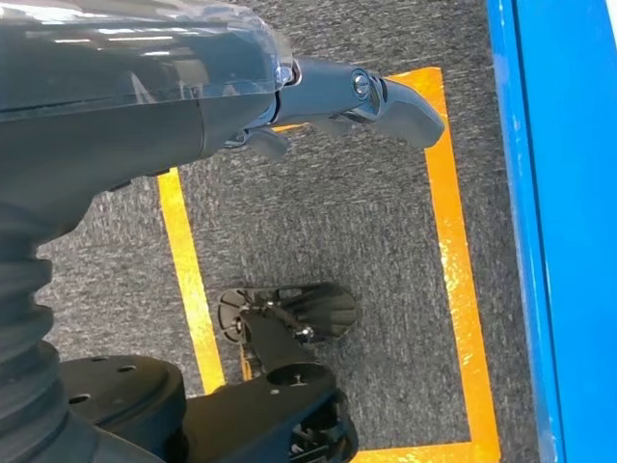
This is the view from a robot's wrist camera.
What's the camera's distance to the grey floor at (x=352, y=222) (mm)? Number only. 673
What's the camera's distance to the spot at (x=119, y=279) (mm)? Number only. 755
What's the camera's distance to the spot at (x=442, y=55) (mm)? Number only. 617
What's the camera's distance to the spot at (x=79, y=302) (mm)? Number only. 773
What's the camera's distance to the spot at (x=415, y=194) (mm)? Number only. 649
